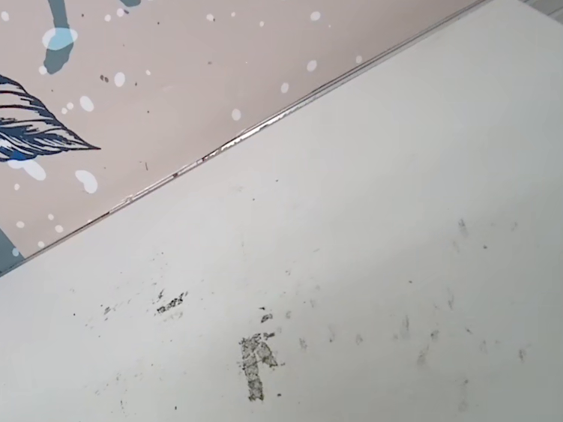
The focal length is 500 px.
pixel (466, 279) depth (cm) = 32.7
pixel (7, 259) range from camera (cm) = 52.1
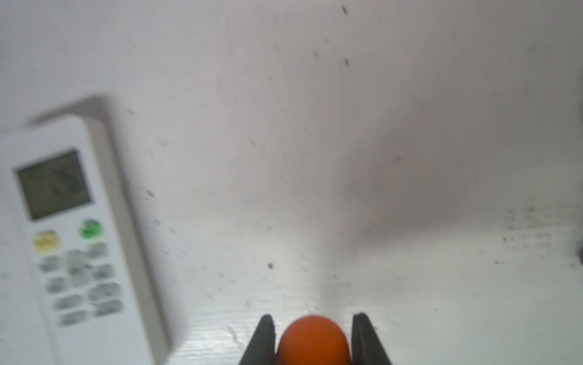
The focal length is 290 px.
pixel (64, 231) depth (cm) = 15.8
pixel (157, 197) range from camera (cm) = 16.2
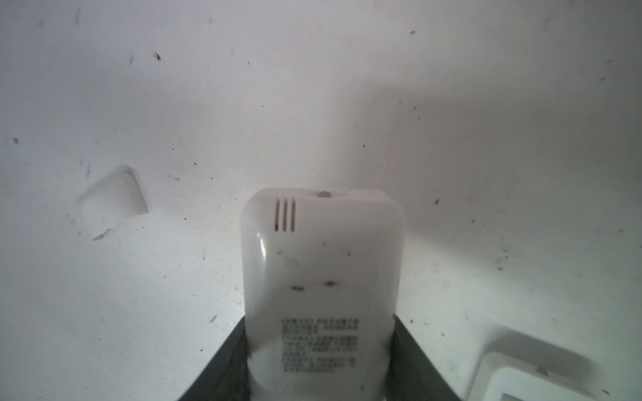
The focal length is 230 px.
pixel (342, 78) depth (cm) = 14.2
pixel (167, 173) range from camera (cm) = 17.2
